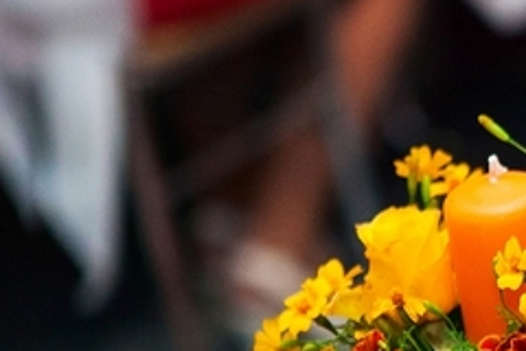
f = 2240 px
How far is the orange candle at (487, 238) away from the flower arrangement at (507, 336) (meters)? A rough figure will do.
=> 0.05 m
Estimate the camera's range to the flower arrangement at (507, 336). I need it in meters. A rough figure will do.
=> 0.99 m
